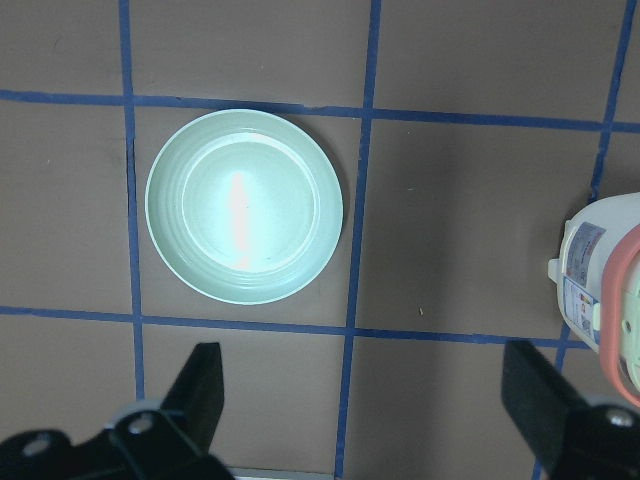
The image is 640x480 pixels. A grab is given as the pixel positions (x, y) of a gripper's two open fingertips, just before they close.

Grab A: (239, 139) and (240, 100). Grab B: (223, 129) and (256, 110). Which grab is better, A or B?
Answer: A

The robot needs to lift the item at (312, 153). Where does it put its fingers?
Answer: [[186, 114], [210, 151]]

